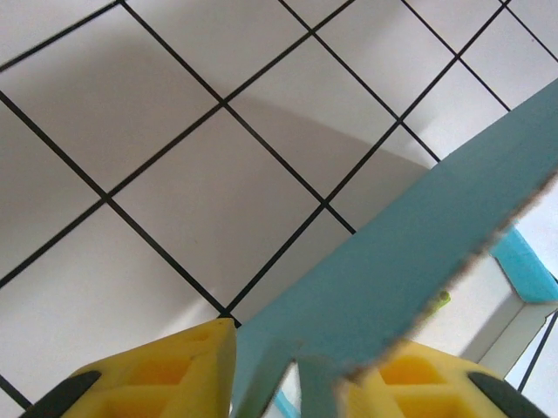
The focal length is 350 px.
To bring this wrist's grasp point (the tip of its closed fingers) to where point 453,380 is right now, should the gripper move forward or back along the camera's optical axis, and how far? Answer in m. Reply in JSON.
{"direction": "back", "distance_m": 0.033}

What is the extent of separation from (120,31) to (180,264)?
0.533 ft

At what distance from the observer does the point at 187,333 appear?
81 mm

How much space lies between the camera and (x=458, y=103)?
0.980 feet

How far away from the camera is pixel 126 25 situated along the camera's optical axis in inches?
9.20

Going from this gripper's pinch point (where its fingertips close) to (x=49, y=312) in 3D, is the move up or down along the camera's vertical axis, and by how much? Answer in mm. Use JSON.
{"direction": "down", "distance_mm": 21}

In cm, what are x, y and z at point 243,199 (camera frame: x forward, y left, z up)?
(22.9, 2.2, 0.7)

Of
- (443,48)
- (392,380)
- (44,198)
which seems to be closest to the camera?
(392,380)

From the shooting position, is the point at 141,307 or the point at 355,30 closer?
the point at 141,307

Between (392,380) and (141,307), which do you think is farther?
(141,307)

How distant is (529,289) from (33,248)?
1.125 ft

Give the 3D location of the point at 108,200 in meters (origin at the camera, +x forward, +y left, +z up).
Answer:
(0.207, 0.102, 0.006)

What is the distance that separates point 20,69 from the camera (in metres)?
0.21

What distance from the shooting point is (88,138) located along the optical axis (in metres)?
0.21

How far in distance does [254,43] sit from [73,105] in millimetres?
133

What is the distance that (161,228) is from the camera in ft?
0.69

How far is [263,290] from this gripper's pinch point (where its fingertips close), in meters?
0.13

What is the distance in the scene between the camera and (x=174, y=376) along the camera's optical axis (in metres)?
0.07

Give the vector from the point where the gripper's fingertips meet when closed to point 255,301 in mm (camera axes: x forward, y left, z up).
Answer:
(122, 15, -23)

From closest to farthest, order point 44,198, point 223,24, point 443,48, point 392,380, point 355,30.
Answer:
point 392,380 → point 44,198 → point 223,24 → point 355,30 → point 443,48

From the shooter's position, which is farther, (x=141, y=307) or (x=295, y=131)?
(x=295, y=131)

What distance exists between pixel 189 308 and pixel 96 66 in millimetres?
167

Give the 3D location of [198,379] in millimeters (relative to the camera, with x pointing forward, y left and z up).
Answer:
(62, 14, -30)

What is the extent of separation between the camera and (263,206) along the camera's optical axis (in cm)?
23.1

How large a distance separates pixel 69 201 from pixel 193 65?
0.12 m

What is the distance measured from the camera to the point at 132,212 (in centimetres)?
20.9

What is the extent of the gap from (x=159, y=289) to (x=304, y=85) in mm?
177
